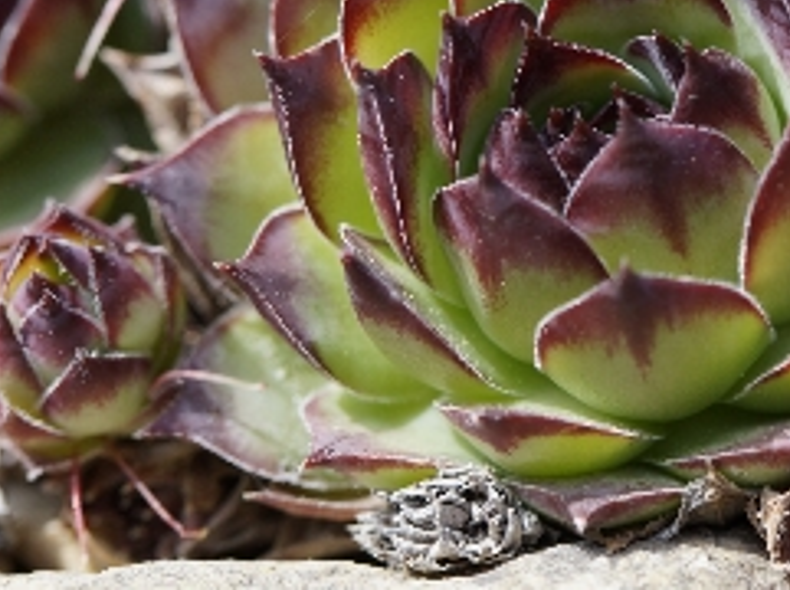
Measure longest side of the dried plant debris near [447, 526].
It's about 1.3 cm long.

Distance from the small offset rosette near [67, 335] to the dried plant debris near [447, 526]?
It comes to 3.3 cm.

